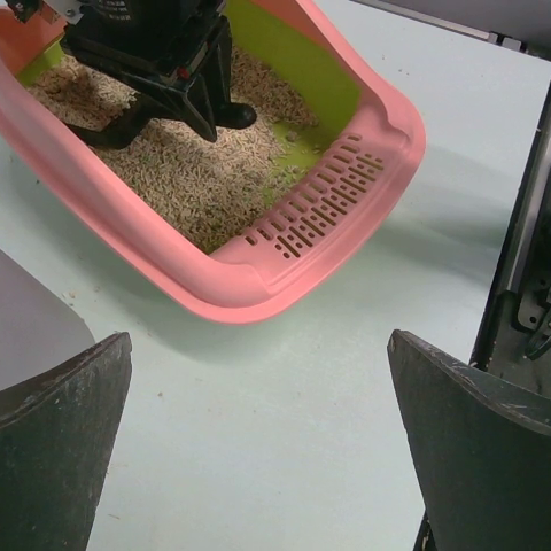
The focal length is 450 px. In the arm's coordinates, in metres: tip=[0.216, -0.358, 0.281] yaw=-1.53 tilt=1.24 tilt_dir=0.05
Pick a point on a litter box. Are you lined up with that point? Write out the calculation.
Litter box: at (315, 229)
Going straight down, the gripper lands at: (273, 403)
Offset right in the picture ≈ 0.037 m
Offset up in the picture ≈ 0.127 m
Picture right, in the arm's axes = (cos(yaw), sin(yaw)) = (cos(-1.53), sin(-1.53)) = (0.041, -0.999)
Picture up, in the arm's axes = (-sin(yaw), cos(yaw)) = (0.999, 0.041)
Move = offset right * picture right + offset up * picture up = 0.037 * (0.041, -0.999) + 0.127 * (0.999, 0.041) = (0.128, -0.032) m
Goal = tip + move = (0.216, -0.358) + (0.128, -0.032) = (0.344, -0.390) m
Distance to move = sqrt(0.128^2 + (-0.032)^2) = 0.132 m
Lined up (within 0.02 m)? 0.132 >= 0.02, so no
